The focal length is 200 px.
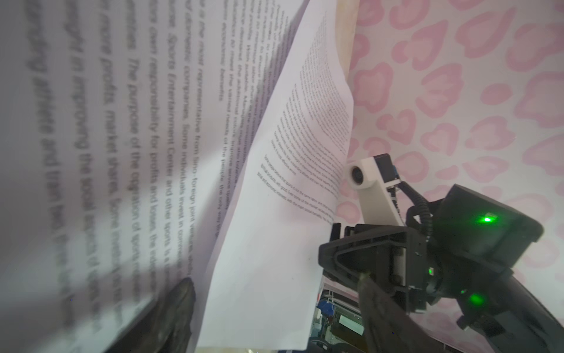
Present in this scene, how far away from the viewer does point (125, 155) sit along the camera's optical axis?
2.49 inches

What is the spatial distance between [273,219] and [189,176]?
0.265ft

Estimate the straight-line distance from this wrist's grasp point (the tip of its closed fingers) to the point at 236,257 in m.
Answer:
0.039

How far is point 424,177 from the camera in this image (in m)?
0.445

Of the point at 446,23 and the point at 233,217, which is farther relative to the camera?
the point at 446,23

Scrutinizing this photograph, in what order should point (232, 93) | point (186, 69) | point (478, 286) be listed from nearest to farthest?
1. point (186, 69)
2. point (232, 93)
3. point (478, 286)

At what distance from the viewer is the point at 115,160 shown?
61 millimetres

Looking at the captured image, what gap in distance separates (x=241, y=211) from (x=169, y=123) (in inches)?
2.61

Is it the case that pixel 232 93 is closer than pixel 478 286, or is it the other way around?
pixel 232 93

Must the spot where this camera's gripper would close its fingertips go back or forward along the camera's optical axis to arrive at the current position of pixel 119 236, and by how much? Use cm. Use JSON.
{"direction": "back", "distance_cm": 2.8}

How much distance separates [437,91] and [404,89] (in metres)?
0.055

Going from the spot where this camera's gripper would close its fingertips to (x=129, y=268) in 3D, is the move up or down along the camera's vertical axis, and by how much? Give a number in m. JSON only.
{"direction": "up", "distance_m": 0.019}

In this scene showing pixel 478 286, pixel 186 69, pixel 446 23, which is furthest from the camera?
pixel 446 23

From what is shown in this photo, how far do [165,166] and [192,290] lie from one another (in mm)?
56

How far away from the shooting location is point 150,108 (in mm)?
67

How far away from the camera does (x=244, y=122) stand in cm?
11.6

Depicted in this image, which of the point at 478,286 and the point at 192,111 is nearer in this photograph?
the point at 192,111

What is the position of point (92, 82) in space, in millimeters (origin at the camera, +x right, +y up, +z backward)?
(-49, 23, -53)

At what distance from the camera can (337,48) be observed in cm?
26.5

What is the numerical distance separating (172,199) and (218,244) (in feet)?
0.143

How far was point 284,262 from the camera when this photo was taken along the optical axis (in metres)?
0.167

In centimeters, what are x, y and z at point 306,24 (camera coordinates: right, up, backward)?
(2.5, 11.0, -15.4)

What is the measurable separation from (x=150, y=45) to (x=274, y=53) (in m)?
0.084

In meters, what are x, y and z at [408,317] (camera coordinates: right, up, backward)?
(0.046, -0.045, -0.067)

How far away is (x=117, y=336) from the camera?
74 mm

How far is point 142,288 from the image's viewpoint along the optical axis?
0.079 meters

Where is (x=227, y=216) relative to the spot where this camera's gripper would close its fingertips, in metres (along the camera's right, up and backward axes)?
(-0.027, 0.029, -0.022)
